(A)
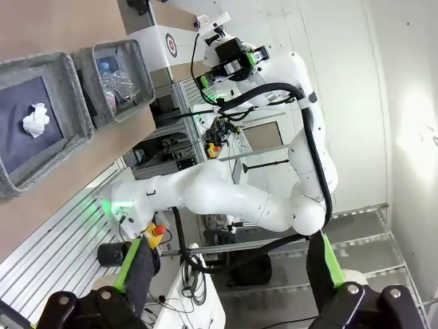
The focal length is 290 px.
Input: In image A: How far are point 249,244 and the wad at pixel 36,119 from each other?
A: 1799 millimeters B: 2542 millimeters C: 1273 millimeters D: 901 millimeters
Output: D: 901 millimeters
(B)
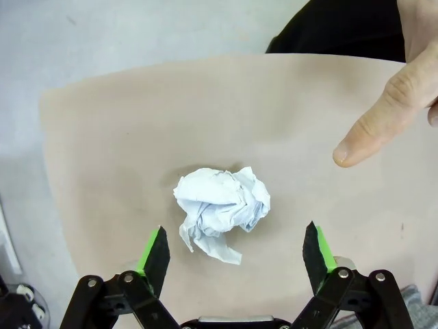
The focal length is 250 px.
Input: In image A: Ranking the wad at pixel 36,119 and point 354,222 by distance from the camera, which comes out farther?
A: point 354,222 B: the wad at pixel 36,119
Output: A: point 354,222
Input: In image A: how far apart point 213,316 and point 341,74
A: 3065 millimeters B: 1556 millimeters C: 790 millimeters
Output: A: 3065 millimeters
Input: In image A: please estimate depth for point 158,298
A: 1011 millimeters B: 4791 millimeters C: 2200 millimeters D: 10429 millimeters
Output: A: 1011 millimeters
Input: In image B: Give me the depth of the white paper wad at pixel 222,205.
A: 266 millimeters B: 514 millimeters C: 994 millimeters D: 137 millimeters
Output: D: 137 millimeters
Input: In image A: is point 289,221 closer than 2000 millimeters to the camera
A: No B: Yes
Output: B: Yes
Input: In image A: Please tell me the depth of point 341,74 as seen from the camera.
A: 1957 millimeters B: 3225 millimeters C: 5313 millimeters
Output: B: 3225 millimeters
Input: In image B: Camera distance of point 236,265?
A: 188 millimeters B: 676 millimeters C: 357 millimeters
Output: A: 188 millimeters
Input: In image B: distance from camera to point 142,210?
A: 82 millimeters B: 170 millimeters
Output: B: 170 millimeters
